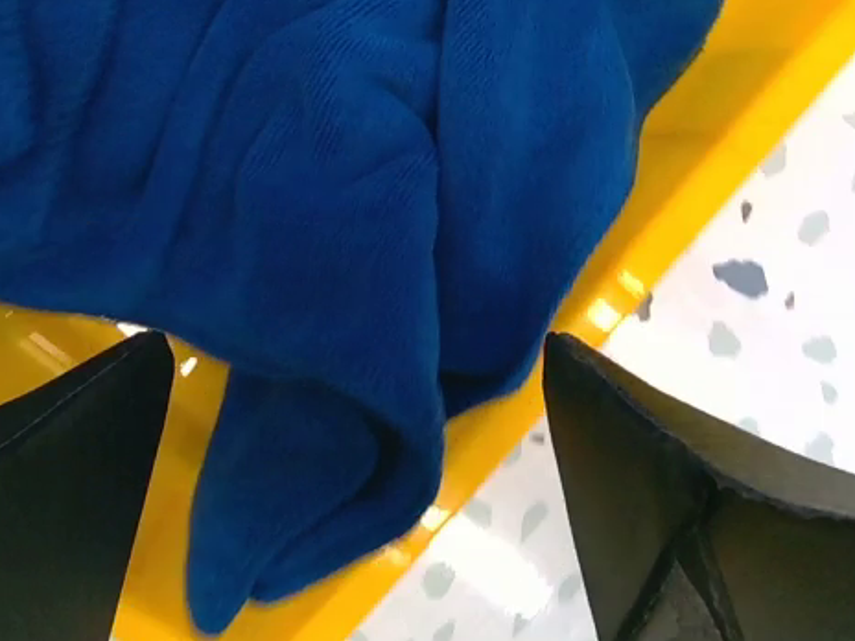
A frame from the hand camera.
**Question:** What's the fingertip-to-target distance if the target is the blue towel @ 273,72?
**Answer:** 2.5 in

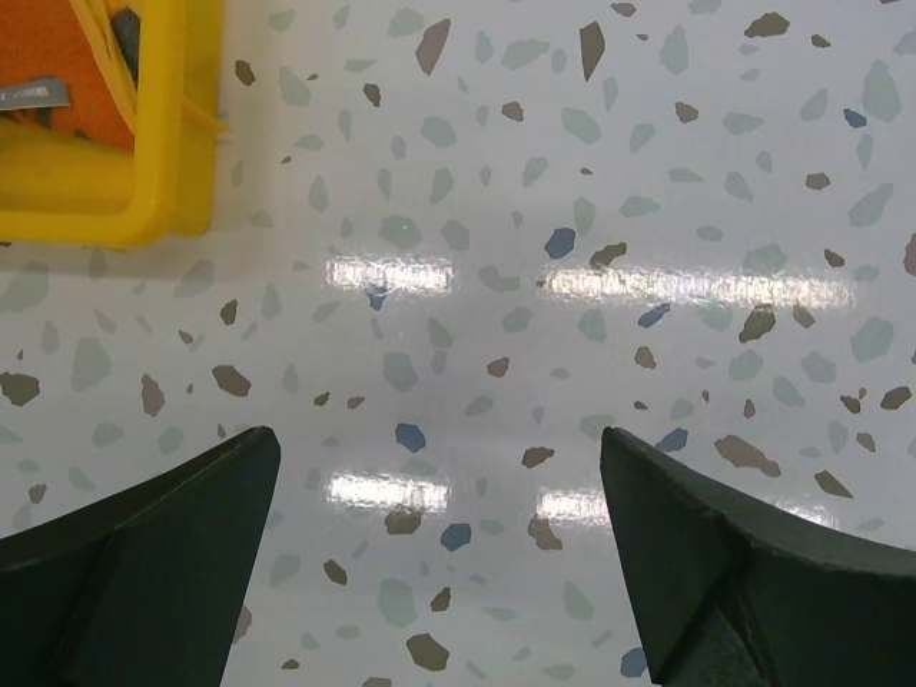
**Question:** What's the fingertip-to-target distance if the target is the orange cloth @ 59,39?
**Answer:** 10.5 in

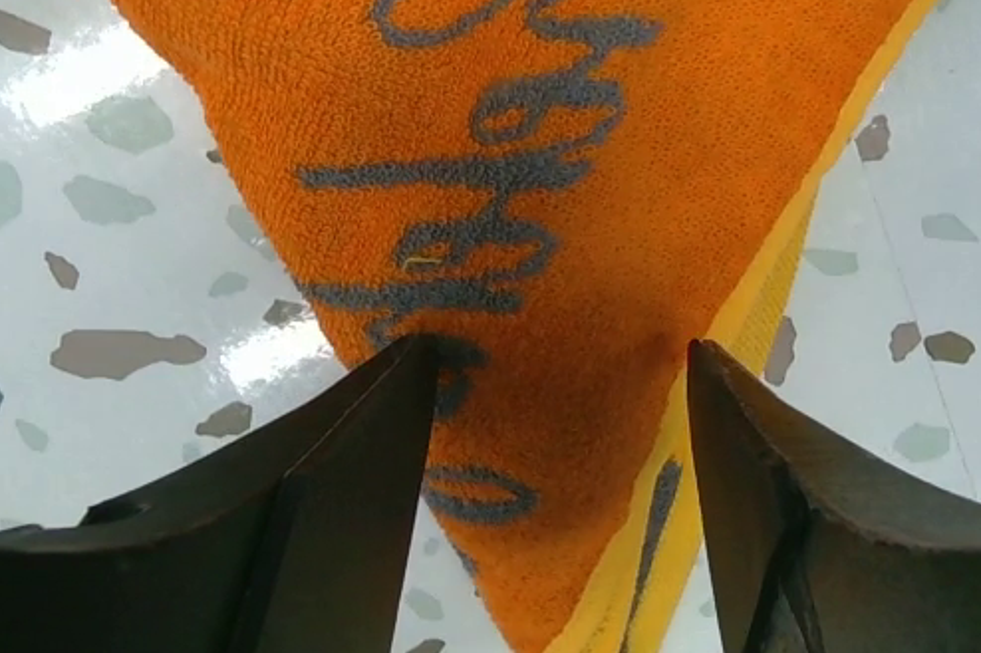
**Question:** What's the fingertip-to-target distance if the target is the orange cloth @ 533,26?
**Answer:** 2.4 in

